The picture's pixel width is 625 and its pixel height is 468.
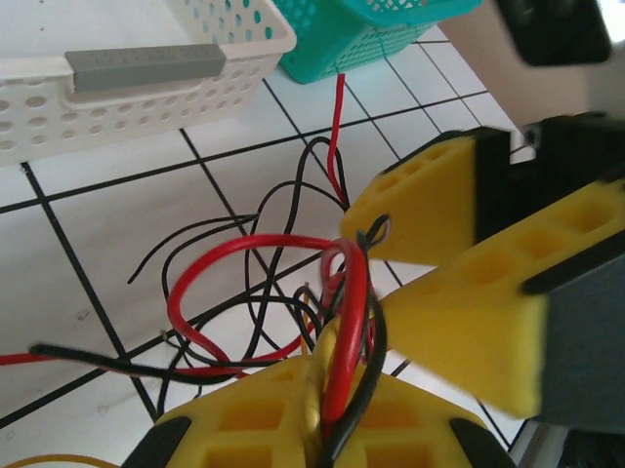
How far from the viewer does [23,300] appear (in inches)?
7.42

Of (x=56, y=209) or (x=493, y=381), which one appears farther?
(x=56, y=209)

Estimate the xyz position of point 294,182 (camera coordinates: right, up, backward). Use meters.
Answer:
(-0.013, 0.043, -0.308)

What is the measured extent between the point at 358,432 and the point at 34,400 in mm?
180

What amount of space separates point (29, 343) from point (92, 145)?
0.394 ft

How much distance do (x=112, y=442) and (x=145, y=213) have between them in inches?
4.97

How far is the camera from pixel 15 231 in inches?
7.86

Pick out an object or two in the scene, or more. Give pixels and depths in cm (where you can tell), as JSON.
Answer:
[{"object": "cables", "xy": [344, 331]}, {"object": "grey handle", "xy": [145, 66], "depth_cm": 18.3}]

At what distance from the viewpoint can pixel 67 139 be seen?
0.218 metres

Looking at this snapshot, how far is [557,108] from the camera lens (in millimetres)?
579

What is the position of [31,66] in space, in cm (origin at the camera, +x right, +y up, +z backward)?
(-11.3, 6.9, -15.5)

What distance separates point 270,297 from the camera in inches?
9.62

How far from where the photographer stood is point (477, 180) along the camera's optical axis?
0.149 metres

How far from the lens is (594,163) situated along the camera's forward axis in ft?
0.384

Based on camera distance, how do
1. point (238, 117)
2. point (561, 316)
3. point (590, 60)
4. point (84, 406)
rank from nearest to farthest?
1. point (561, 316)
2. point (590, 60)
3. point (84, 406)
4. point (238, 117)

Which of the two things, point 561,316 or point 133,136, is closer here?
point 561,316

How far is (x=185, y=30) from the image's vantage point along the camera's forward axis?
0.320 m

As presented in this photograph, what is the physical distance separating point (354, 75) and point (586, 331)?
39.5 cm
